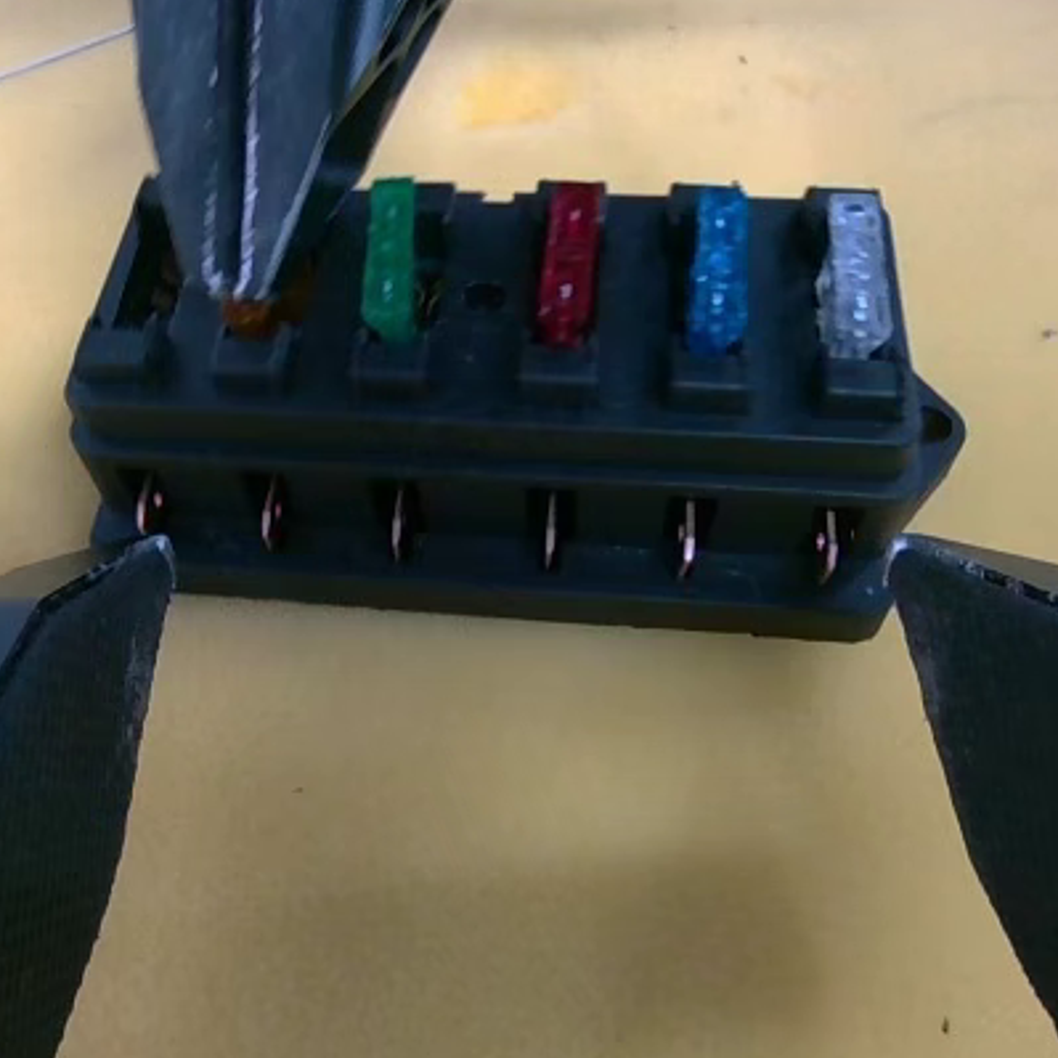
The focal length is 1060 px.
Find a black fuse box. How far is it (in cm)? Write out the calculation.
Pixel: (478, 465)
Endpoints: (74, 361), (960, 425)
Span in pixels = √((960 - 74)² + (425 - 361)²) = 888 px
Physical span ≈ 10.4 cm
Distance from the camera = focal length × physical span / span in pixels = 1060 × 10.4 / 888 = 12.4 cm
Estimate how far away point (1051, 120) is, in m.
0.180
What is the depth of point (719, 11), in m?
0.197
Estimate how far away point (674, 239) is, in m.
0.121
